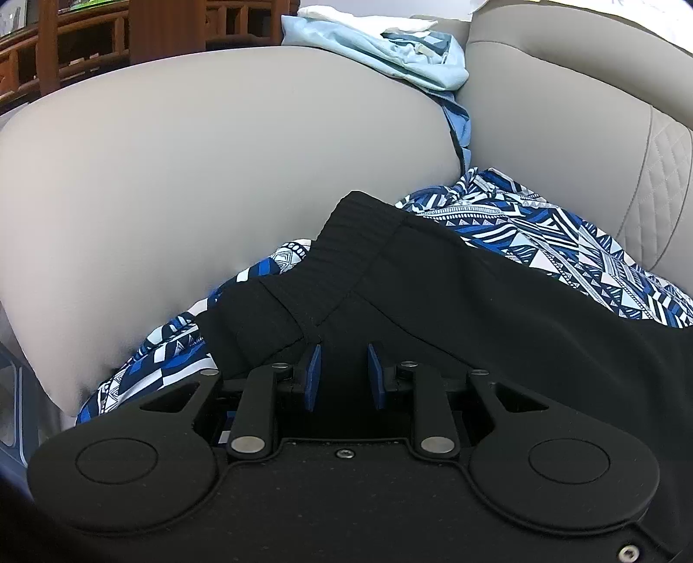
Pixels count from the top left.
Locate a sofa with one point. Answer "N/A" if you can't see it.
(x=216, y=164)

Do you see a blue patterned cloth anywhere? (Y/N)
Y

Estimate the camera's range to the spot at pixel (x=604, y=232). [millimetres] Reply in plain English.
The camera is 340 mm from the spot at pixel (x=604, y=232).

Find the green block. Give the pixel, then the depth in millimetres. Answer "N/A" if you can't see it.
N/A

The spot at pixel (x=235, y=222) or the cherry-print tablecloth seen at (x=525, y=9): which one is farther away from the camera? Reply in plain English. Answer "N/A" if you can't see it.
N/A

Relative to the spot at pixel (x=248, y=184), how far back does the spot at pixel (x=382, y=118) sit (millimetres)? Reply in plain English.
Around 112 mm deeper.

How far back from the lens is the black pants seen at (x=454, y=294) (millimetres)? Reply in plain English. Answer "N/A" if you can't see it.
179 mm.

